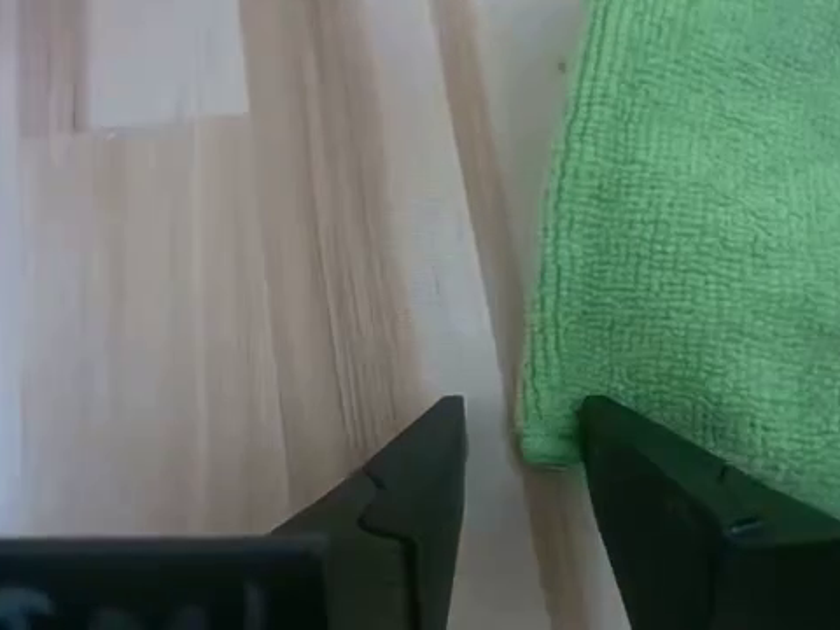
- the lime green towel @ [767, 263] lateral side: right
- up/down move to align with the lime green towel @ [767, 263] (tool frame): up 2.9 centimetres
- depth at the lime green towel @ [767, 263]: 10.4 centimetres
